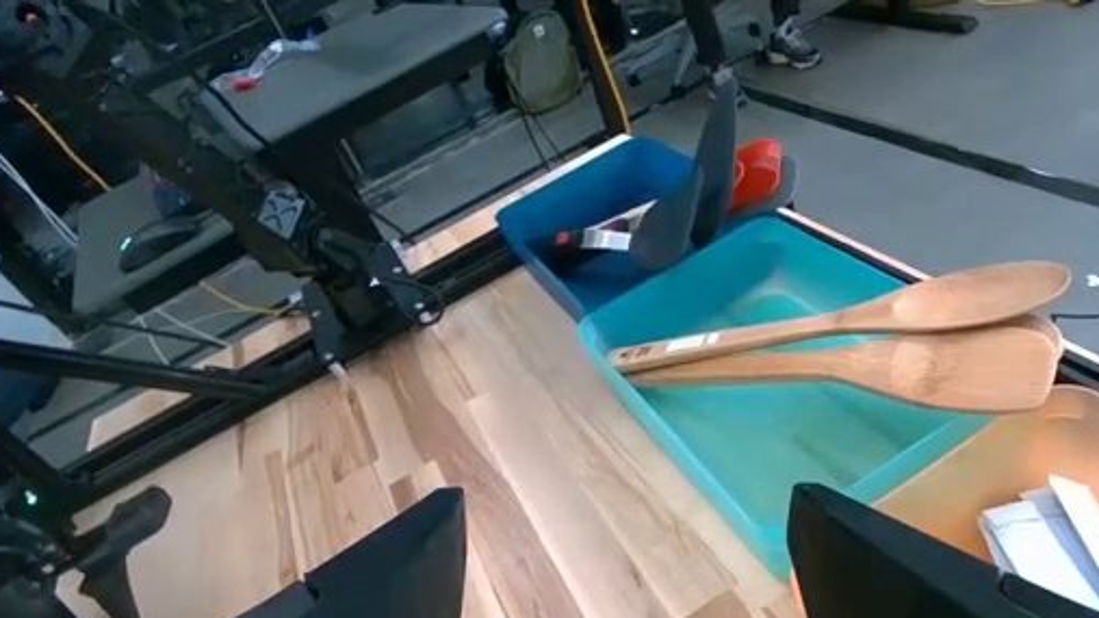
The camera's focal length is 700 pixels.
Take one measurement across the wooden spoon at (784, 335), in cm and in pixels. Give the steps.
Real size: about 27.9 cm
Opposite edges: (618, 369), (1069, 279)
Size in the image = sqrt((1069 - 618)^2 + (369 - 279)^2) = 460 px
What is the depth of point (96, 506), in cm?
70.4
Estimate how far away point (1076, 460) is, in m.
0.377
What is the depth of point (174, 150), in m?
0.559
